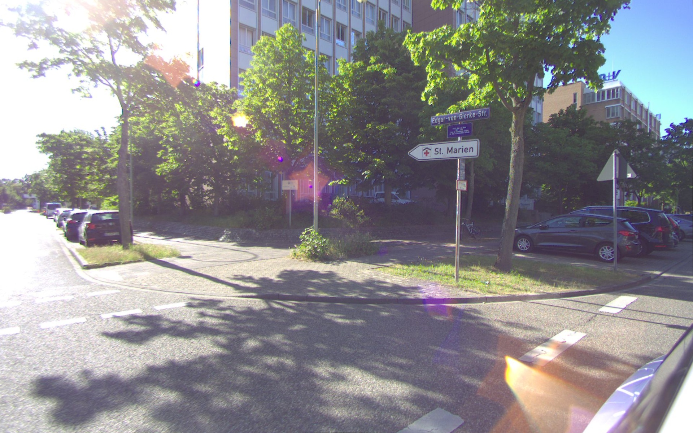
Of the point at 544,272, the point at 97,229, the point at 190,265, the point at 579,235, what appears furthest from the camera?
the point at 97,229

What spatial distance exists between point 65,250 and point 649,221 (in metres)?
21.8

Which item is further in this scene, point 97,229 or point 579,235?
point 97,229

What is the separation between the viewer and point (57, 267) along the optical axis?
9.93m

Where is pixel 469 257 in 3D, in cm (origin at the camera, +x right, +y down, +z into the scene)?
(370, 124, 1036)

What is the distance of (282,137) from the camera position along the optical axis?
1672cm

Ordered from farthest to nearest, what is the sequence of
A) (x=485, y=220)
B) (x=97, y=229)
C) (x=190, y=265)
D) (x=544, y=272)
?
1. (x=485, y=220)
2. (x=97, y=229)
3. (x=190, y=265)
4. (x=544, y=272)

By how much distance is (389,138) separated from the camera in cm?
1670

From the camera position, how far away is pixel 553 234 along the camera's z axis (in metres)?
12.4

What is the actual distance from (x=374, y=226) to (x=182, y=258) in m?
9.44

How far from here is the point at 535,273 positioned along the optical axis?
8.13 m

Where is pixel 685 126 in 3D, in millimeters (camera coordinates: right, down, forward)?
(36757, -8854, 38311)

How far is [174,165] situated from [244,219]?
606 centimetres

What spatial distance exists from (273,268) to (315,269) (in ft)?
3.54

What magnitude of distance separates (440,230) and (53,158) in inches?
1090

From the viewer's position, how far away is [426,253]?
11.2 metres

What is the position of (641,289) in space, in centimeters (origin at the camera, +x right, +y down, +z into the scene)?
(596, 148, 712)

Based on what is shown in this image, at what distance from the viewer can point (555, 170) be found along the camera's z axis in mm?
22632

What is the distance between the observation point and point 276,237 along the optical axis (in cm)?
1506

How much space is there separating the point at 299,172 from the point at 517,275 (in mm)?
9454

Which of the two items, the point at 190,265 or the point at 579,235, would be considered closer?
the point at 190,265

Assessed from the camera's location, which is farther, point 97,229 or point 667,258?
point 97,229

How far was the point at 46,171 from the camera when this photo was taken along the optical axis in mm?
25670
